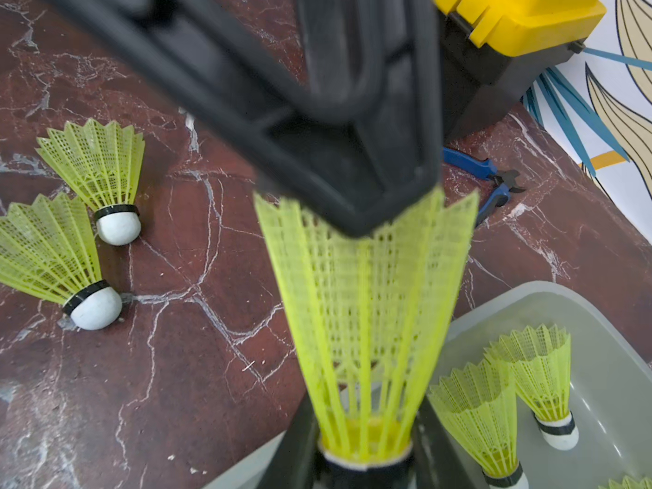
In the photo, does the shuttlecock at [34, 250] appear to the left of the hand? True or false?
true
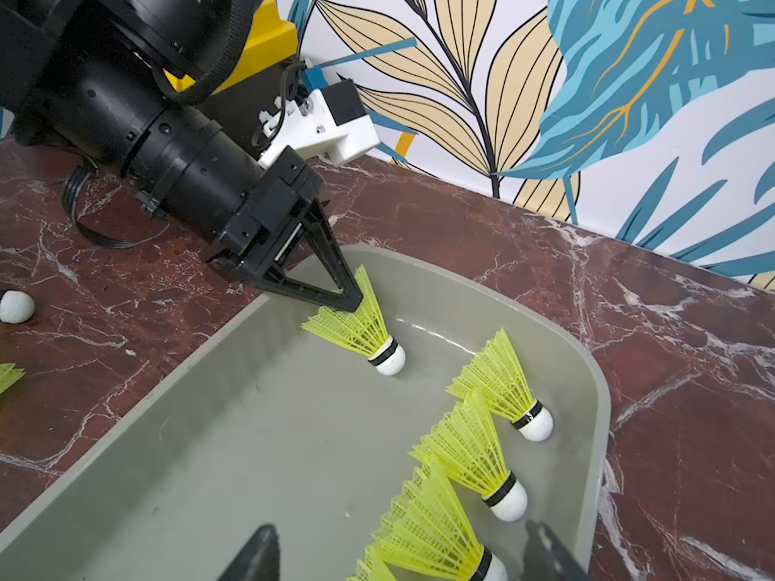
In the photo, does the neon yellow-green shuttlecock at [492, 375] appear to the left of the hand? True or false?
false
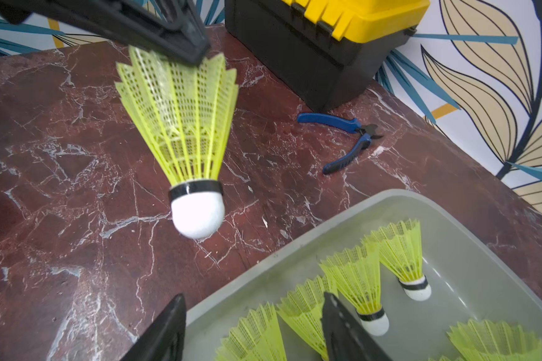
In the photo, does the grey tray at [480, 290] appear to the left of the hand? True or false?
false
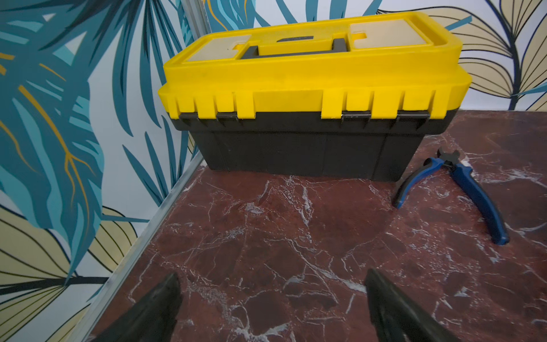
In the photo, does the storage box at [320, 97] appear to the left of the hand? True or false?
false
